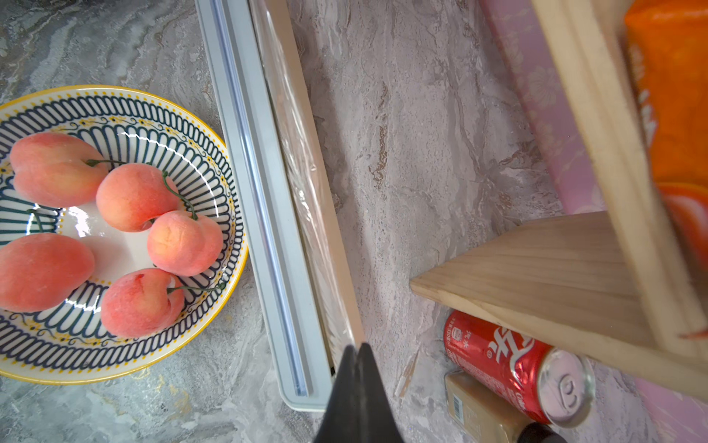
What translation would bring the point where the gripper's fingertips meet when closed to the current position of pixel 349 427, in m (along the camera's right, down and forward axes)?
(-0.002, -0.003, -0.035)

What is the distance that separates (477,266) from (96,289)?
1.098 ft

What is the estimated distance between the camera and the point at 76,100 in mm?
194

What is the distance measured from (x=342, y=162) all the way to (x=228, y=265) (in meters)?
0.15

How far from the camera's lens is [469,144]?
1.067 ft

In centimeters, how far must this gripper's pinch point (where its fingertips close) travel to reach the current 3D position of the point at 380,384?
2.2

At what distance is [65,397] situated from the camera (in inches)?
7.74

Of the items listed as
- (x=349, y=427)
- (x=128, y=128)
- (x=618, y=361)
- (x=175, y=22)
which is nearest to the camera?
(x=349, y=427)

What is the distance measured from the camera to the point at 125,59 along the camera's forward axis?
23.3 centimetres

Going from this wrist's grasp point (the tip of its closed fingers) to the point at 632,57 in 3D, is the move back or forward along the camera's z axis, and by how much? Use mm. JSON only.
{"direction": "back", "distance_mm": 18}

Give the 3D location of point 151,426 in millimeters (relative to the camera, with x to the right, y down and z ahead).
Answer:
(-172, 165, 209)

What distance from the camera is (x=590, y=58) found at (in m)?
0.08

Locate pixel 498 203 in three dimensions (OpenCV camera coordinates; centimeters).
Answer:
(19.1, -1.7, 32.8)

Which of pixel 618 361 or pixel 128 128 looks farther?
pixel 128 128

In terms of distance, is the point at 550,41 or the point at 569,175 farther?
the point at 569,175

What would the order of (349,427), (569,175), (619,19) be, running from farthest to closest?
(569,175) → (619,19) → (349,427)

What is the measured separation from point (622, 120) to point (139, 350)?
304mm

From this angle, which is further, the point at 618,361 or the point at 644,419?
the point at 644,419

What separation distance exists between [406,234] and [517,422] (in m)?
0.18

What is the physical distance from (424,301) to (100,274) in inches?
12.03

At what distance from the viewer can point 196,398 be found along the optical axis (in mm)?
220

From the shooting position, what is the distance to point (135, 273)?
7.10 inches

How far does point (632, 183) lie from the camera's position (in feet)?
0.28

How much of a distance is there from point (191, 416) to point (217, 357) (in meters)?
0.05

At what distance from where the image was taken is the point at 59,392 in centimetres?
19.6

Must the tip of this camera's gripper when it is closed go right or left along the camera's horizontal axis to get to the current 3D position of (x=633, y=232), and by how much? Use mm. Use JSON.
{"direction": "right", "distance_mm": 99}

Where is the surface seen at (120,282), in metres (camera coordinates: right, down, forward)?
(-0.164, 0.043, 0.173)
